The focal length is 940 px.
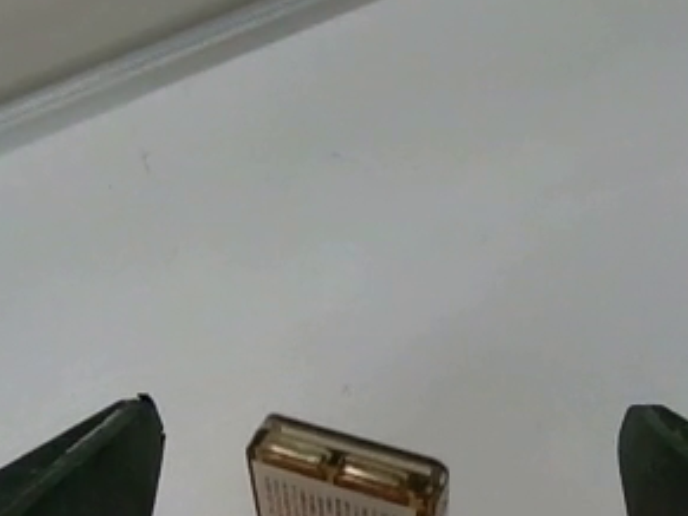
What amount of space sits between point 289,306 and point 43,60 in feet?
0.778

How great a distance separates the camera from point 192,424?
0.409 metres

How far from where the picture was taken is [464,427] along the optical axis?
38.7 cm

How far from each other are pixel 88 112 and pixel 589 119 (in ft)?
0.894

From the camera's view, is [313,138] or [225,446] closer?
[225,446]

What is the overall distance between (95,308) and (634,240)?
0.256 metres

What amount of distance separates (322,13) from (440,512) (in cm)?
37.0

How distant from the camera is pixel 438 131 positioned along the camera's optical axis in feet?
1.556

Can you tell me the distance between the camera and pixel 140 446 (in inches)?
5.63

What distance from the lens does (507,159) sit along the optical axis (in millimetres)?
457

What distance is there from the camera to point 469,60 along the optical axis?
497mm

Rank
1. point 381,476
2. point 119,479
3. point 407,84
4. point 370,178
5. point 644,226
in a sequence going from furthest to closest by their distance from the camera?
point 407,84 > point 370,178 > point 644,226 > point 381,476 > point 119,479

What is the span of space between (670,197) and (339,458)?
0.263 m

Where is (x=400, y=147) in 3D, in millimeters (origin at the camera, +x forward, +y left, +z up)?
(473, -29, 55)

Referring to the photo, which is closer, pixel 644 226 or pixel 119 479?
pixel 119 479

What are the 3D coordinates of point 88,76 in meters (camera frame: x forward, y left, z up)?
(0.551, 0.148, 0.105)

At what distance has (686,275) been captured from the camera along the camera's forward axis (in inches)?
15.98

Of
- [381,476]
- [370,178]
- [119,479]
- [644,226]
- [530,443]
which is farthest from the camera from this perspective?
[370,178]

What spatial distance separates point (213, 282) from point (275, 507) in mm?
214

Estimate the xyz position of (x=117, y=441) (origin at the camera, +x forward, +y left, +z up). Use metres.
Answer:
(0.132, 0.032, -0.026)

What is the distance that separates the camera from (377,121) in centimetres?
48.5

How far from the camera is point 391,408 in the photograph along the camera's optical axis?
0.397m

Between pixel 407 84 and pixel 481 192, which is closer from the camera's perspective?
pixel 481 192
